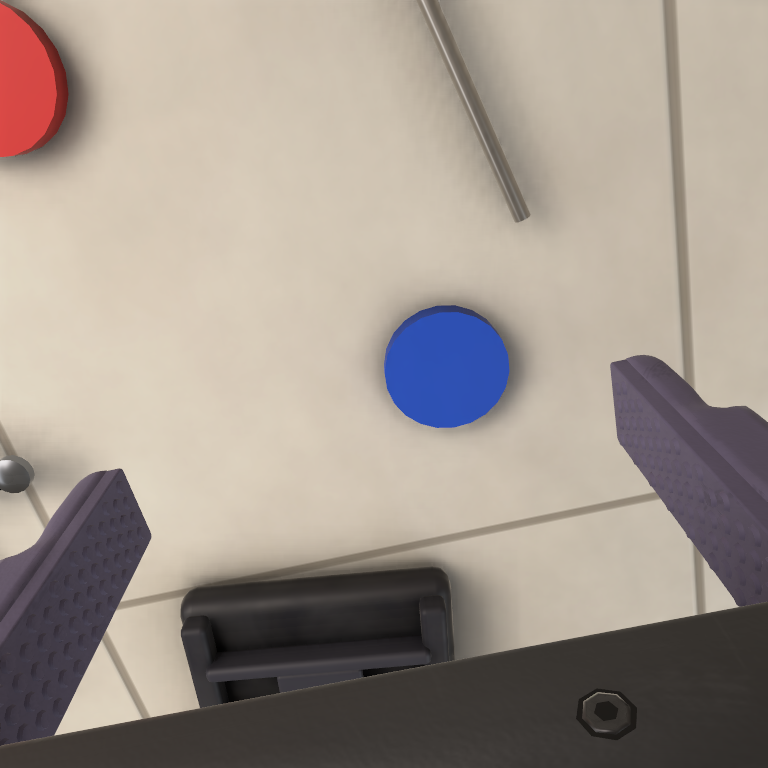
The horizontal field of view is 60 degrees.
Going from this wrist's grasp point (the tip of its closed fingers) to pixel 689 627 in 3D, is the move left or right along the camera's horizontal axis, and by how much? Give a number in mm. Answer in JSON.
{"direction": "right", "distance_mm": 31}

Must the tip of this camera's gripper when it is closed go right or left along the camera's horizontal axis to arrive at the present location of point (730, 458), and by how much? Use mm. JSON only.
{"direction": "right", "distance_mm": 57}

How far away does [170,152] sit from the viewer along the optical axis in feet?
0.82

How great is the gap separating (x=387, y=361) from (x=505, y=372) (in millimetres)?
49

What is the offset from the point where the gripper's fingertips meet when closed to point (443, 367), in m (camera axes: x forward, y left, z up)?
(0.123, -0.028, 0.023)

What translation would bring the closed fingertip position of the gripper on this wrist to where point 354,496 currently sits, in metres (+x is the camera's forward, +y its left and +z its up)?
(0.158, 0.010, -0.037)

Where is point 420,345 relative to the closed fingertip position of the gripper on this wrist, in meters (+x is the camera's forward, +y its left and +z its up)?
(0.119, -0.018, 0.032)

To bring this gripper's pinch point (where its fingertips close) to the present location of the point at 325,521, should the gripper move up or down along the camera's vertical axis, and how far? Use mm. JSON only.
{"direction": "down", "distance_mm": 49}

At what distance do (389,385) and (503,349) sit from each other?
4.9cm

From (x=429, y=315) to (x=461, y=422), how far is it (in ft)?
0.17

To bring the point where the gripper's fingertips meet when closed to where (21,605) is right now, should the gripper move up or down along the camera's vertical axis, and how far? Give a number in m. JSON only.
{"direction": "down", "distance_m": 0.021}

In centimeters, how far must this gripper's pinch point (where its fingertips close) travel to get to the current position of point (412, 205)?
13.8

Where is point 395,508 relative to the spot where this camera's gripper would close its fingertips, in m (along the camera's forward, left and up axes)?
(0.161, -0.009, -0.043)

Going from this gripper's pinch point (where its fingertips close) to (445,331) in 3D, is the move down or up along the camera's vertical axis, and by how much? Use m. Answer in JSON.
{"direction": "up", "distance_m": 0.037}

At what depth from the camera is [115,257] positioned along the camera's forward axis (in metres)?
0.26

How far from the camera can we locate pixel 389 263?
26.8 centimetres

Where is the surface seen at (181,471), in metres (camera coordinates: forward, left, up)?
(0.302, 0.092, -0.040)

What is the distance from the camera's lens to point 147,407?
0.951ft

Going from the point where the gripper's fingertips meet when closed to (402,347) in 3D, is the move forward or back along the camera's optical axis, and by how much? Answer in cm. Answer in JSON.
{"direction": "forward", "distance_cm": 12.0}

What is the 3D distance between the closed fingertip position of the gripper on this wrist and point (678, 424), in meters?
0.07
